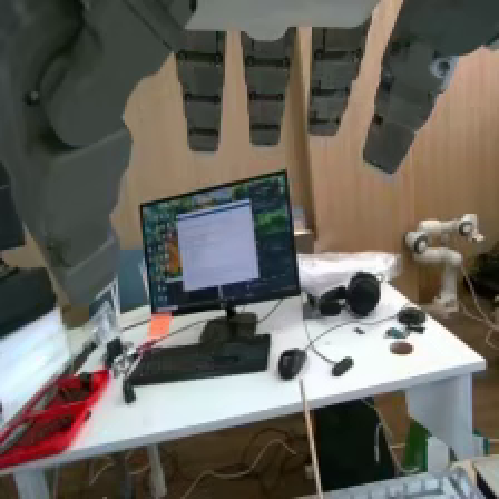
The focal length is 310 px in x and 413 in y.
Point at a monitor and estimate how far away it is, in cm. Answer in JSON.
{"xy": [221, 248], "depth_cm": 107.4}
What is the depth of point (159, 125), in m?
2.637
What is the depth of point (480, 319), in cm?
239.5
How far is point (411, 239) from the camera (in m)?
2.450
